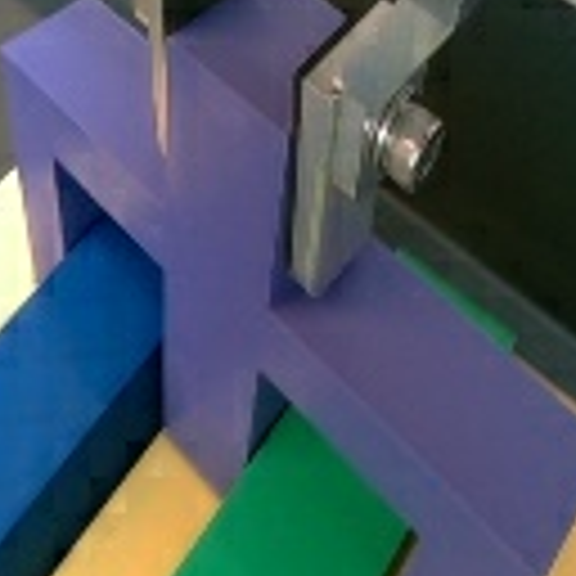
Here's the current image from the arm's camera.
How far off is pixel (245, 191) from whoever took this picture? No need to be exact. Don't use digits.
thirteen centimetres
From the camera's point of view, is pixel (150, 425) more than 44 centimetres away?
no
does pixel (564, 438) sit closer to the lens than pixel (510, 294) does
yes
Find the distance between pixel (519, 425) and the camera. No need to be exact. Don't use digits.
fourteen centimetres
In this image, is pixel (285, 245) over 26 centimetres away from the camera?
no
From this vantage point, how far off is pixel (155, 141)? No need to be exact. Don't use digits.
sixteen centimetres
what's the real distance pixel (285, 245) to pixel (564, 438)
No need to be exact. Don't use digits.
six centimetres
